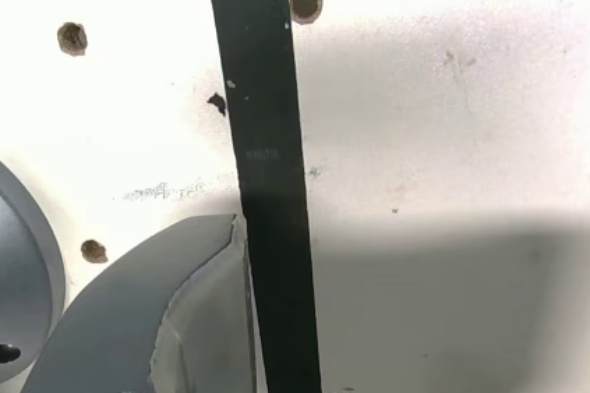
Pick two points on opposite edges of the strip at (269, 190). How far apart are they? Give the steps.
Real size ≈ 2.0 cm
Opposite edges: (239, 193), (305, 188)
Size in the image = √((305 - 239)² + (193 - 188)²) = 66 px
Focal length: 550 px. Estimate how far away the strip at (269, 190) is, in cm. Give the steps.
Depth = focal length · real size / size in the image = 550 · 2.0 / 66 = 16.7 cm
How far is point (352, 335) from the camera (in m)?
0.188
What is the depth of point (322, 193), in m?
0.164
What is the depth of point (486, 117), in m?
0.148
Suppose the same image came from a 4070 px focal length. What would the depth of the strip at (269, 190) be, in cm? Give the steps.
Depth = focal length · real size / size in the image = 4070 · 2.0 / 66 = 123.3 cm
